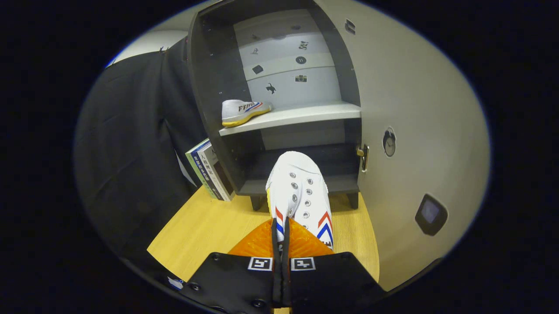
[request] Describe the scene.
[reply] A gripper with orange fingers holds a white shoe with red and blue stripes in front of a small, open dark cabinet. Another white shoe with a yellow sole sits on the cabinet's shelf. The cabinet stands on a light wood surface, with some books to its left and dark fabric beyond them.
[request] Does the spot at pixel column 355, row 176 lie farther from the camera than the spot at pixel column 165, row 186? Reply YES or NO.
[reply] NO
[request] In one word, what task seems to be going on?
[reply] Organizing
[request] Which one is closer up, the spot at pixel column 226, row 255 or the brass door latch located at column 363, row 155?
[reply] the spot at pixel column 226, row 255
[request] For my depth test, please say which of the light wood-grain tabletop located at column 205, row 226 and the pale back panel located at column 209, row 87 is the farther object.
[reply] the light wood-grain tabletop
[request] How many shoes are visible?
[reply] Two shoes
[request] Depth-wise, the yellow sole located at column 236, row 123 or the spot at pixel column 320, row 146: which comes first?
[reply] the yellow sole located at column 236, row 123
